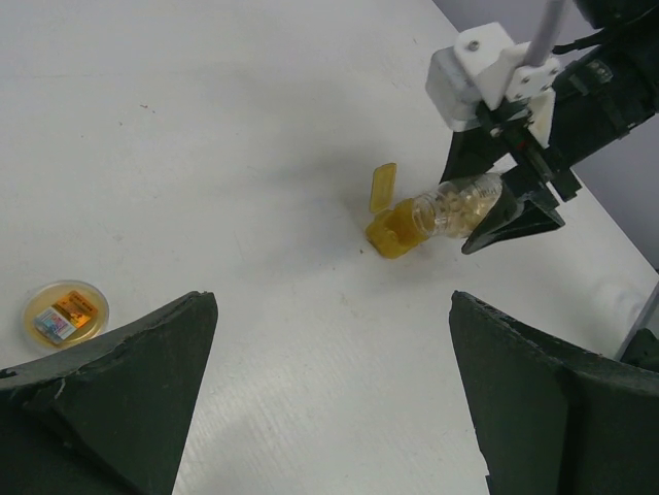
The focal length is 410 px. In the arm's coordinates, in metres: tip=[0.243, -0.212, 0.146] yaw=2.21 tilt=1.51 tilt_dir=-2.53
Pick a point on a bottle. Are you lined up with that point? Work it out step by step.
Bottle: pixel (451, 210)
Going straight down, the gripper lands at: (233, 389)
Offset right in the image ≈ 0.135 m
Offset up in the image ≈ 0.144 m
Image right, in the arm's axes = (cos(yaw), sin(yaw)) = (cos(2.21), sin(2.21)) = (-0.597, 0.803)
Image up, in the arm's axes = (-sin(yaw), cos(yaw)) = (-0.803, -0.597)
Move = offset right × image right + offset up × image up = 0.135 × (-0.597, 0.803) + 0.144 × (-0.803, -0.597) = (-0.196, 0.022) m
New position = tip + move = (0.243, -0.212) + (-0.196, 0.022) = (0.047, -0.190) m
Distance to move = √((-0.196)² + 0.022²) = 0.197 m
Lined up (within 0.02 m)? 0.197 ≥ 0.02, so no
